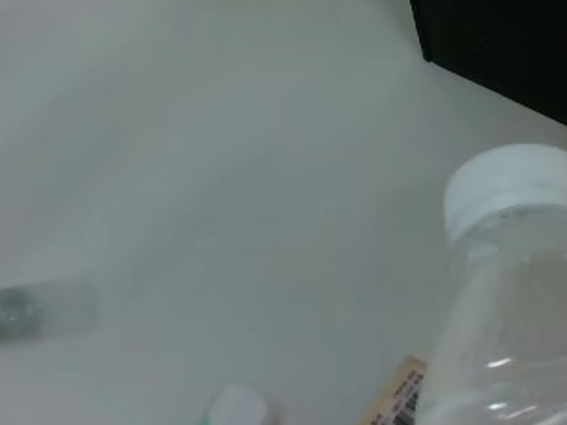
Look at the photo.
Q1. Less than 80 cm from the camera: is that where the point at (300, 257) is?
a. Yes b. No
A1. a.

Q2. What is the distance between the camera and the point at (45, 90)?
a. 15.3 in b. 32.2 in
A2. a.

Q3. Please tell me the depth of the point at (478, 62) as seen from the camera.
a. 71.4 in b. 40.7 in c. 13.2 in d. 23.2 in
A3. c.

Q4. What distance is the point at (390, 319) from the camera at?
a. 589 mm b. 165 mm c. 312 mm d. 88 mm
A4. c.

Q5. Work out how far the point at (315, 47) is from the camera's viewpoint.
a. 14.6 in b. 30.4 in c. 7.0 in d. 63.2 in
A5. a.

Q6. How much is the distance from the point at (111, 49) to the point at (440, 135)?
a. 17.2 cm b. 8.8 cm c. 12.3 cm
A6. c.

